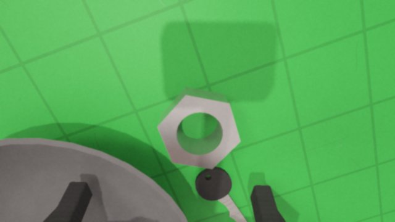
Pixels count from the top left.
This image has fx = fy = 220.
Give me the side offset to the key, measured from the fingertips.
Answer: Right by 2.9 centimetres.
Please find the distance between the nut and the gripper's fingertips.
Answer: Approximately 3.4 centimetres.
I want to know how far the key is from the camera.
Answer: Approximately 14.5 centimetres.
